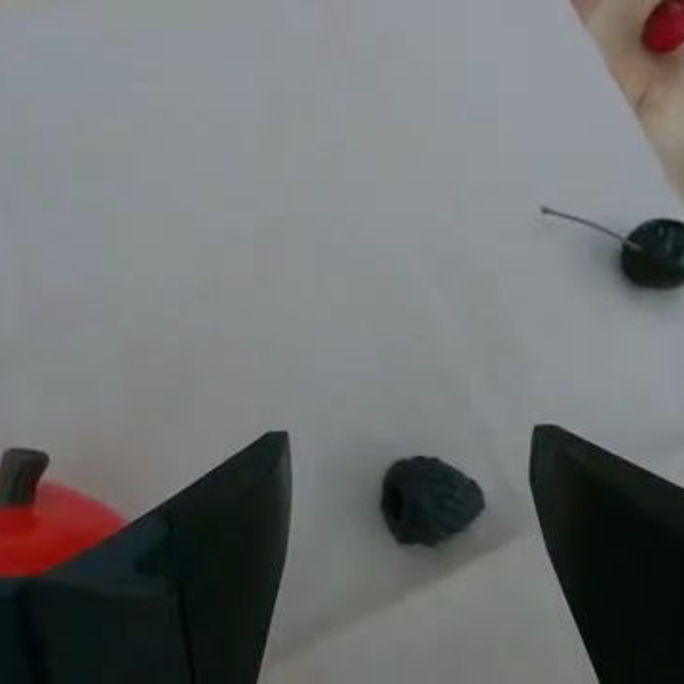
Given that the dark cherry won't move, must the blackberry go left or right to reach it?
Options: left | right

right

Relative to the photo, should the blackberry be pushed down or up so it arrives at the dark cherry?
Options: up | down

up

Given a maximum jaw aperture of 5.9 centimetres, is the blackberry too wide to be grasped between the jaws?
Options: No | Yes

No

